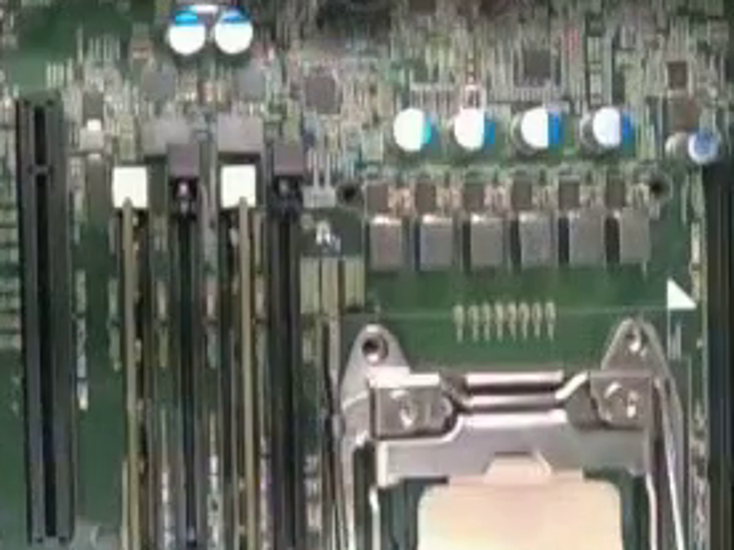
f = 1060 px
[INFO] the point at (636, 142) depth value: 23.2 centimetres
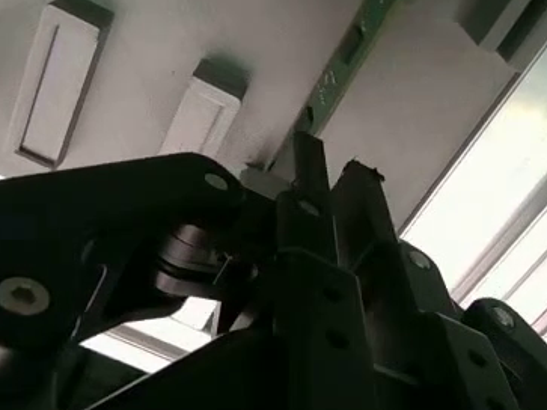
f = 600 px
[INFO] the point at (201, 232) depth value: 11.1 centimetres
